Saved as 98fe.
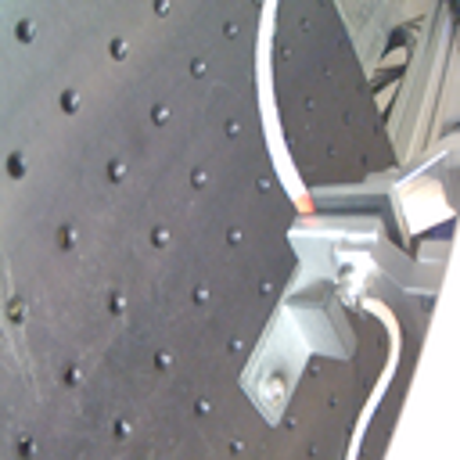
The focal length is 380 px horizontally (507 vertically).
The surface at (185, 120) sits 14.9 cm from the camera.
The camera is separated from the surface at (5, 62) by 10.7 cm.
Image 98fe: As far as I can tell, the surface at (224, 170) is 16.0 cm from the camera.
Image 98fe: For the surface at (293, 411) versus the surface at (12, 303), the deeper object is the surface at (293, 411).
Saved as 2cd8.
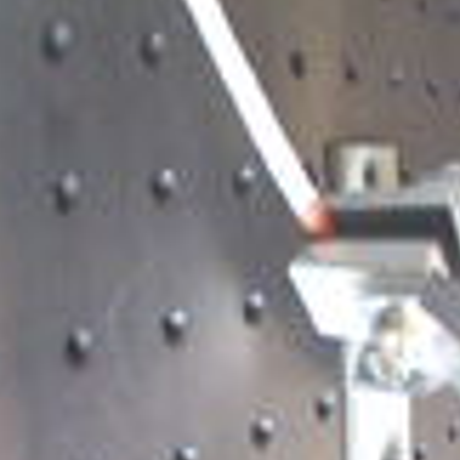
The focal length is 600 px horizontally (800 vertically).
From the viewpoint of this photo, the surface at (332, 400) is 17.3 cm away.
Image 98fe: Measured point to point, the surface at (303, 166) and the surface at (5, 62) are 14.0 cm apart.
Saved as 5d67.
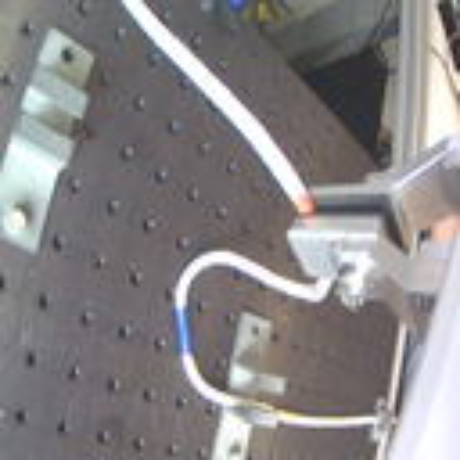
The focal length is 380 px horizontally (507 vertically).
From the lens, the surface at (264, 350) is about 28.4 cm away.
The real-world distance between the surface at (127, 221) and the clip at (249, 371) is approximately 11.9 cm.
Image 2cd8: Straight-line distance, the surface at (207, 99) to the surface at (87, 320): 5.2 cm.
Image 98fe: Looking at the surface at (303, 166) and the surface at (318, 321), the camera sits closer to the surface at (318, 321).
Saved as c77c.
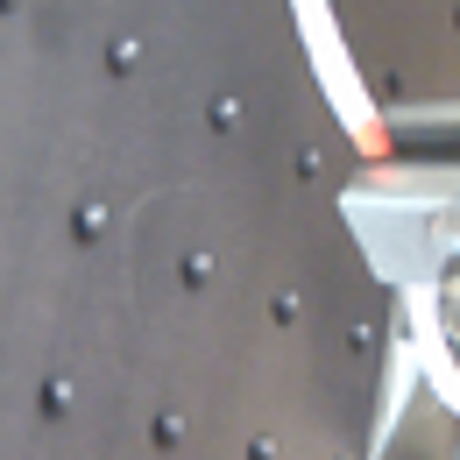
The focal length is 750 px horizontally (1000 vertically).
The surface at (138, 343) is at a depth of 14.2 cm.
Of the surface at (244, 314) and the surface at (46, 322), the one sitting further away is the surface at (244, 314).
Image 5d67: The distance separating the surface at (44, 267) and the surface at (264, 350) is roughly 16.6 cm.
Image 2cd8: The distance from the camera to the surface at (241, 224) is 15.4 cm.
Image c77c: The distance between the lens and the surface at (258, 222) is 16.0 cm.
